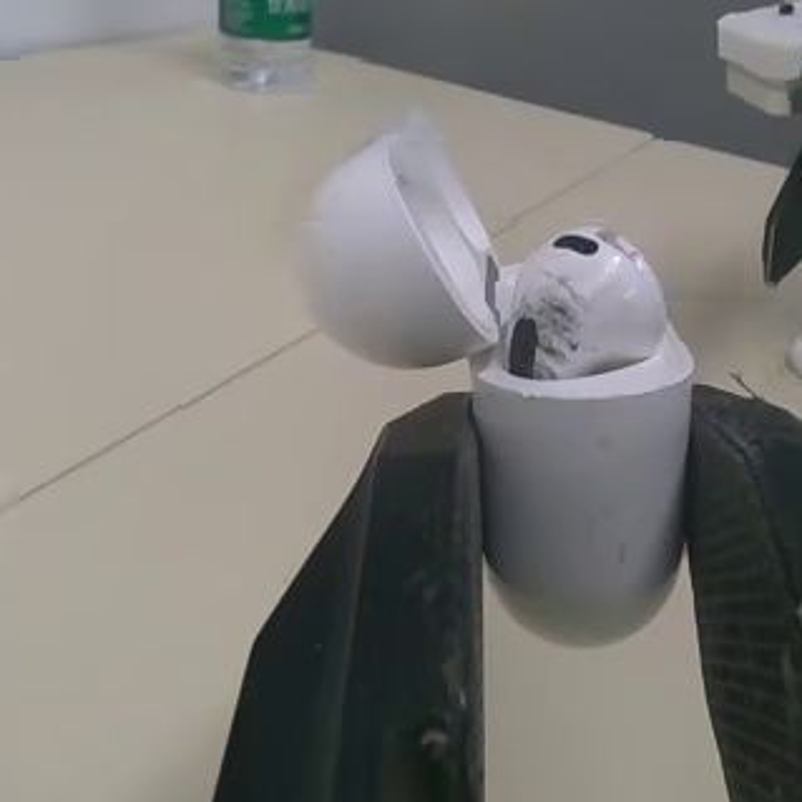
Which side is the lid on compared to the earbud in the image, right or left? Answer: left
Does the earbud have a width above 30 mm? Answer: no
